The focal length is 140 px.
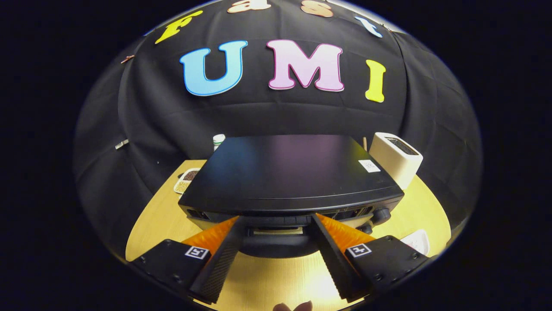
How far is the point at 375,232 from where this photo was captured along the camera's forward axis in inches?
10.32

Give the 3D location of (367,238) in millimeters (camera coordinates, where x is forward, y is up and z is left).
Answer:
(79, -69, -69)

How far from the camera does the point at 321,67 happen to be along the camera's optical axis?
0.489 metres

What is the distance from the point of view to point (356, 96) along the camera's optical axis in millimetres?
586

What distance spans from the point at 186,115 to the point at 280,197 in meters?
0.680

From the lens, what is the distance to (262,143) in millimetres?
287

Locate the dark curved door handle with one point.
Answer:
(276, 246)

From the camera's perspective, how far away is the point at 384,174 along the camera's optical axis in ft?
0.621

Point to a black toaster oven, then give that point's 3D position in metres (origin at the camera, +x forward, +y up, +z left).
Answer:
[284,172], at (0.205, -0.020, -0.007)

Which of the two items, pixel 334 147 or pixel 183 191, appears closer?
pixel 334 147

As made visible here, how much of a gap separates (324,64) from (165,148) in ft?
3.174

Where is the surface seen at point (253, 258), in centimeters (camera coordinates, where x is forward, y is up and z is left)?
(23.7, -24.8, 5.8)

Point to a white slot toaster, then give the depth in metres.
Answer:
(394,157), 0.355 metres

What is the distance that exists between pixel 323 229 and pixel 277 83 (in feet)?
2.063

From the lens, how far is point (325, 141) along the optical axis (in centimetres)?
29.6

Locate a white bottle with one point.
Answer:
(218, 139)

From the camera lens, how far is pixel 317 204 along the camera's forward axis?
153 millimetres

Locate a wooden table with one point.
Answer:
(164, 216)

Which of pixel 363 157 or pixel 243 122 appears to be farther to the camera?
pixel 243 122

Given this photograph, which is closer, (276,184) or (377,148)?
(276,184)

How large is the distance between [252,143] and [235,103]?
0.405 metres

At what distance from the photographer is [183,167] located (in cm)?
57.9
